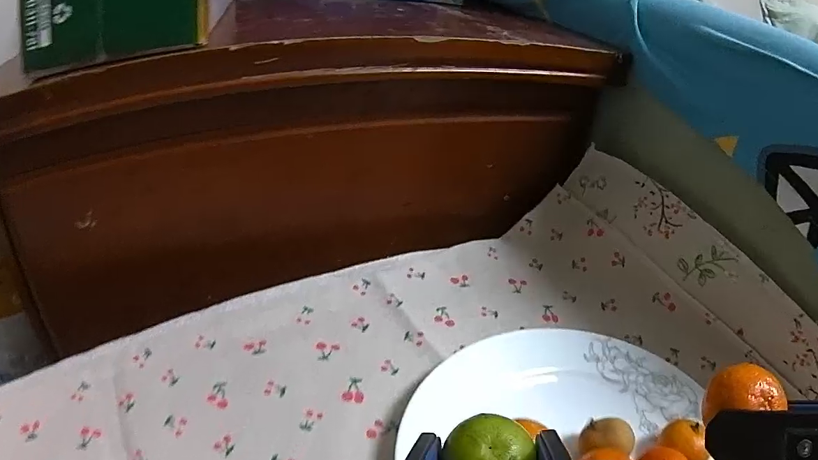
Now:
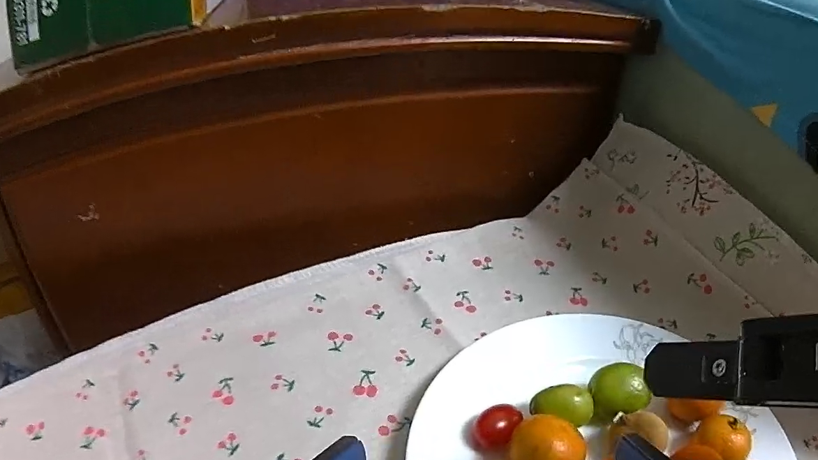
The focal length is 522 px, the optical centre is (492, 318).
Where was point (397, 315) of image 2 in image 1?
[381, 327]
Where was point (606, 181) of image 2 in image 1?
[577, 206]
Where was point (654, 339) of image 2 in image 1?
[621, 353]
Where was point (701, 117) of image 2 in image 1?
[667, 147]
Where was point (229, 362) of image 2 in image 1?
[222, 368]
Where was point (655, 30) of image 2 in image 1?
[627, 64]
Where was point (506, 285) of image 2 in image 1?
[482, 302]
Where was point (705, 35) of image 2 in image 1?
[675, 70]
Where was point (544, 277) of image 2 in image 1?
[517, 295]
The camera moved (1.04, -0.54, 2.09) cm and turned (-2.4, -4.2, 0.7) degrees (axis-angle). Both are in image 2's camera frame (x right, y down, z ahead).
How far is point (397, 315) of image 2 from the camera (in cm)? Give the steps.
In image 1: (381, 327)
Lens distortion: small
Without the rotation = (381, 327) rotated by (2.4, 4.2, -0.7) degrees = (420, 306)
Shift in x = 420 - 397 = 23 px
Pixels from centre = 420 - 492 = -72 px
Depth = (focal length * move right - pixels from centre * move ahead) / shift = (522 * 1.04 - (-72) * 2.09) / 23 = (542.88 - (-150.48)) / 23 = 693.36 / 23 = 30.1 cm
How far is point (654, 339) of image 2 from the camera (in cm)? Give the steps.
In image 1: (621, 353)
Lens distortion: small
Without the rotation = (621, 353) rotated by (2.4, 4.2, -0.7) degrees = (662, 330)
Shift in y = 330 - 339 = -9 px, too small to triangulate
Estimated depth ≈ 30.2 cm
